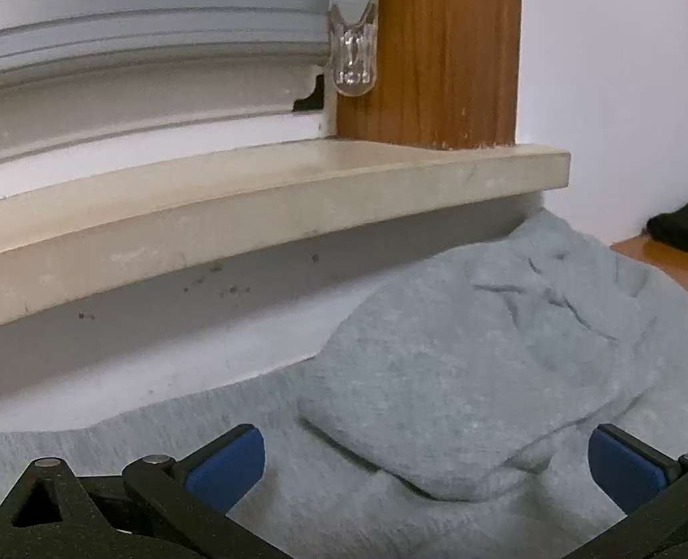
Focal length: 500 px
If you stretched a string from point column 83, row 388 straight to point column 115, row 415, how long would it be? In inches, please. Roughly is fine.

I'd say 1 inch.

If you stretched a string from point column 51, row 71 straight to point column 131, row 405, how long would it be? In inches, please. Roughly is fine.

I'd say 7 inches.

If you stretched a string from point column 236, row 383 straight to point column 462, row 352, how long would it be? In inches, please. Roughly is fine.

I'd say 5 inches.

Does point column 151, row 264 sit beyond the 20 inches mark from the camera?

No

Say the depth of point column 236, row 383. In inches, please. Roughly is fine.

Its depth is about 11 inches.

